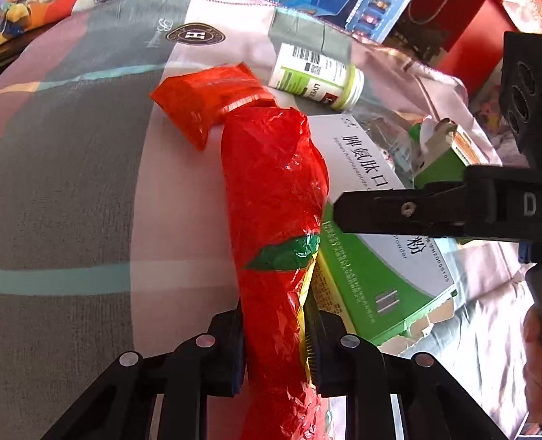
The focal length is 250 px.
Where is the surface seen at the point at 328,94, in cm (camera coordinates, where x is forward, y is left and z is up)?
(22.1, -5.6, 12.5)

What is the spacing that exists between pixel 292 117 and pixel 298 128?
0.44 inches

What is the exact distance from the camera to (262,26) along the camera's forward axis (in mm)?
311

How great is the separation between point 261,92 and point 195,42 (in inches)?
7.58

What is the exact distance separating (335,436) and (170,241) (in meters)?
0.15

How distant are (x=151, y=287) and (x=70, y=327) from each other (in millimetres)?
55

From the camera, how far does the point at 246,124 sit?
0.399 feet

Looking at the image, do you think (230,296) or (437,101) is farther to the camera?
(437,101)

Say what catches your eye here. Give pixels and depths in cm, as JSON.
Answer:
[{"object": "wrapper", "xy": [277, 228], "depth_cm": 9.2}]

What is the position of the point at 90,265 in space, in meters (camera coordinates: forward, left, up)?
(0.110, 0.099, -0.024)

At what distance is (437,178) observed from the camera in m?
0.20

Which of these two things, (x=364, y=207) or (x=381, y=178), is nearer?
(x=364, y=207)

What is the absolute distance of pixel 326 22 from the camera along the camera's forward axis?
0.33 m

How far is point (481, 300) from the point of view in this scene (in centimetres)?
18.8

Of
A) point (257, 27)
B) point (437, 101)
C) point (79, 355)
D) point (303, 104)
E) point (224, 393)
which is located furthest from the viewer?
point (437, 101)

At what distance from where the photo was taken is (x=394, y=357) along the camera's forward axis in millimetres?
69

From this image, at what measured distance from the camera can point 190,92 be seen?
0.14 metres

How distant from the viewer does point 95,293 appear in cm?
10.4
